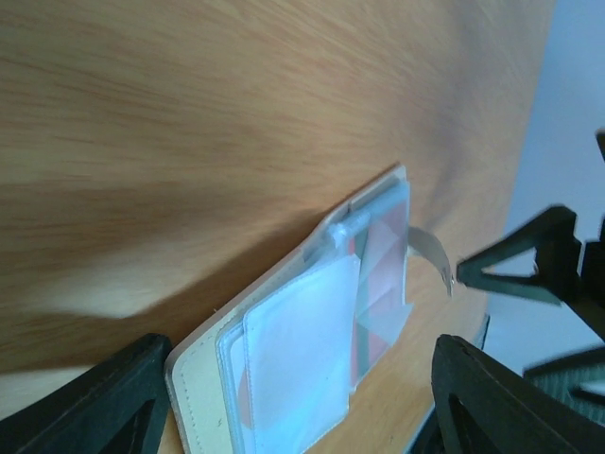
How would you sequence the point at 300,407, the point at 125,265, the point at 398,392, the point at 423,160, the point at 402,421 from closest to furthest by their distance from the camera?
the point at 125,265 → the point at 300,407 → the point at 423,160 → the point at 398,392 → the point at 402,421

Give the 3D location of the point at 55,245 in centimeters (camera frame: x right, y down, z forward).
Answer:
(-4.8, 0.4, 7.2)

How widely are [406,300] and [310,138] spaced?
6.75 inches

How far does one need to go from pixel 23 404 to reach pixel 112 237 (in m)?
0.037

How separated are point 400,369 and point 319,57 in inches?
9.78

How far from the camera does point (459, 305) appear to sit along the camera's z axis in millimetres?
440

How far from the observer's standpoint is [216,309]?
0.366 feet

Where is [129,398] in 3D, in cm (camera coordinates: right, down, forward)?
(-3.7, 3.8, 7.9)

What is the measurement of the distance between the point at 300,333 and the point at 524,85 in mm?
519

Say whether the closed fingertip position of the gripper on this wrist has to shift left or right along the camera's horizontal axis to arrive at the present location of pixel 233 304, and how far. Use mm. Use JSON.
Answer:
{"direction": "left", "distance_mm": 20}

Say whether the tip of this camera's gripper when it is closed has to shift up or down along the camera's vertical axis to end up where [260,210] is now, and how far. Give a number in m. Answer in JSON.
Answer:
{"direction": "up", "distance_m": 0.038}

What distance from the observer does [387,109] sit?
0.176 m

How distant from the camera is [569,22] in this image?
22.27 inches

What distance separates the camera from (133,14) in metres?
0.075

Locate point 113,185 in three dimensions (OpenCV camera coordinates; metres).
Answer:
(-0.040, -0.008, 0.079)

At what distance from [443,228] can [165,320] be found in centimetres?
25.9

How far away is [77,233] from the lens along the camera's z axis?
7.5 centimetres

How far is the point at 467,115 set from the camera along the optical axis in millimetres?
292

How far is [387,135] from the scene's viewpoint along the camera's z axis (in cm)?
18.2

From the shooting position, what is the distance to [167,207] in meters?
0.091

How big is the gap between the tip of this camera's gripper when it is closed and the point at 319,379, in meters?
0.061

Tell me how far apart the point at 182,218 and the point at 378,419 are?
24.5cm

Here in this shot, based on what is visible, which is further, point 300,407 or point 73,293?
point 300,407

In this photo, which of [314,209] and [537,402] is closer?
[537,402]

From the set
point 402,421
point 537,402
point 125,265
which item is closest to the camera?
point 537,402

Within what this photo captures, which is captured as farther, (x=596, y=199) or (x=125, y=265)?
(x=596, y=199)

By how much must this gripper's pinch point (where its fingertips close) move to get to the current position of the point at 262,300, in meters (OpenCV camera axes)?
(-0.012, -0.011, 0.017)
